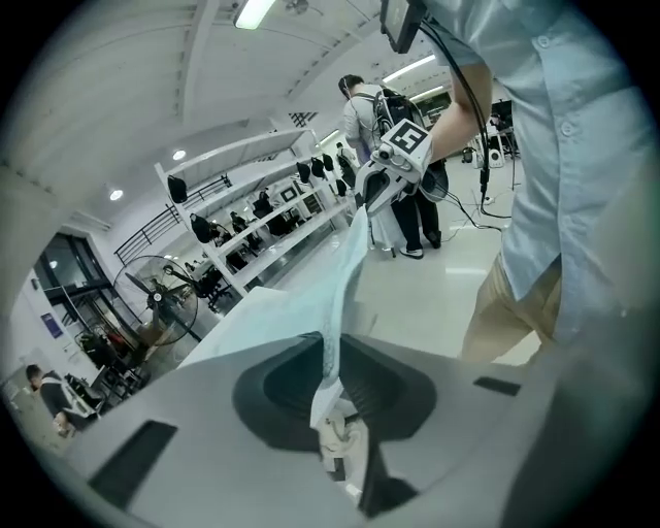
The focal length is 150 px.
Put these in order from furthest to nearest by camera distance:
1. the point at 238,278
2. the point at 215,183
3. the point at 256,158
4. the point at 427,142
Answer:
the point at 215,183 → the point at 256,158 → the point at 238,278 → the point at 427,142

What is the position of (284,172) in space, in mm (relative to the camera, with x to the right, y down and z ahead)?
(-597, -1158, 1850)

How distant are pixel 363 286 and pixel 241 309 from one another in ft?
3.738

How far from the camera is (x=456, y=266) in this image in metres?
1.115

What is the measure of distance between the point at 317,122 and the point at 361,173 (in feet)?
19.470

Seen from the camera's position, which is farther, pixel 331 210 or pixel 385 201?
pixel 331 210

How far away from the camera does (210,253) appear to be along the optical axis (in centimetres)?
115.7

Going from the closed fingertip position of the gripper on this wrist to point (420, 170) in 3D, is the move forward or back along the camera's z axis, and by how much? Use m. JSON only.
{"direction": "forward", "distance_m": 0.125}

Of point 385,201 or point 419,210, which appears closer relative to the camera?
point 385,201

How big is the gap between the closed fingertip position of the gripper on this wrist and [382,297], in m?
1.272

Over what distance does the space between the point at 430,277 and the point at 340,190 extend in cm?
172.3

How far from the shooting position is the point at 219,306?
7.521 feet

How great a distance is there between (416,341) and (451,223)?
5.136 feet

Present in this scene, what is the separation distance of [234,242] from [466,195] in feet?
10.520

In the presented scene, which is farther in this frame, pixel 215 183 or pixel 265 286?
pixel 215 183

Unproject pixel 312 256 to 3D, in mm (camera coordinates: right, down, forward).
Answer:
(-254, -67, 2375)

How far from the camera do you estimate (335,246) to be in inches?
89.67

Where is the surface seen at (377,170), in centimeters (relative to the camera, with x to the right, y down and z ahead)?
(9.4, -17.6, 27.3)

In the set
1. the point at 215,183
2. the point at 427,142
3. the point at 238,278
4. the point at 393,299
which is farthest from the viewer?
the point at 215,183

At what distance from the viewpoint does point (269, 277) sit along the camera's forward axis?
95.82 inches

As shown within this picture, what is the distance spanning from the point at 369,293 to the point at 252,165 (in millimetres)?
6560

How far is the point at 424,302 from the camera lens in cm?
102.8

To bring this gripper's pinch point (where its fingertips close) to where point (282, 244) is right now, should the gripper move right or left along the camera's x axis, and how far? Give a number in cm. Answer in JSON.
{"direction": "left", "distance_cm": 58.3}

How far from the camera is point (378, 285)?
141.6 cm

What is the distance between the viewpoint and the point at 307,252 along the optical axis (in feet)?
8.588

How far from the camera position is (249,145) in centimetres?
139.3

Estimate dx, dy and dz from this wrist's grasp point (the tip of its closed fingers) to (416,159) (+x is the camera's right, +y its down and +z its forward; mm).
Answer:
(139, -226, 108)
